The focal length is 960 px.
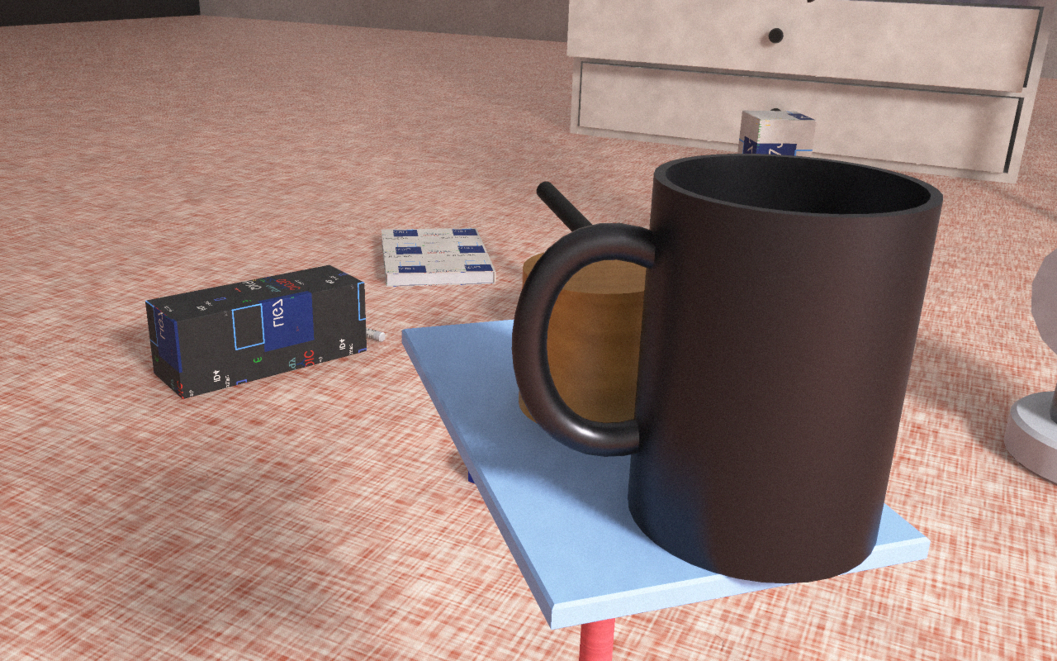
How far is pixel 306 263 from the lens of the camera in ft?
4.007

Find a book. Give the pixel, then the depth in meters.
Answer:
(435, 258), 1.206 meters

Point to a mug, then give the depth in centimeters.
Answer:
[755, 356], 23.5 centimeters

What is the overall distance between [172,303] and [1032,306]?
2.395ft

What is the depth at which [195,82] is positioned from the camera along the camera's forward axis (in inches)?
108.08

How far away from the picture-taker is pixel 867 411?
24.2 centimetres

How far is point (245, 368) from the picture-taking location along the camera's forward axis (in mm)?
881

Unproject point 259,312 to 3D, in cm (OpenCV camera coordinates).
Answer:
(-24.5, -1.6, 87.3)

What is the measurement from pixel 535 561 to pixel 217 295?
2.287 feet

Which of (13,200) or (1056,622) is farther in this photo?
(13,200)

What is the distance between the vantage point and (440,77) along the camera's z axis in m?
3.031

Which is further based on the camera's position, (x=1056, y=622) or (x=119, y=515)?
(x=119, y=515)

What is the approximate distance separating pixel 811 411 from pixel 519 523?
3.60 inches

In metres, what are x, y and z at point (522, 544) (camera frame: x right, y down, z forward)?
(-0.002, 0.060, 0.270)

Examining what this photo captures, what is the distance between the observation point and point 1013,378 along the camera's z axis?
0.953m

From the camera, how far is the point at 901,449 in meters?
0.807

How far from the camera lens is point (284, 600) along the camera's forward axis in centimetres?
59.5

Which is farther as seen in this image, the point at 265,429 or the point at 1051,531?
the point at 265,429

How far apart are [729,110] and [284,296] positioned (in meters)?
1.340
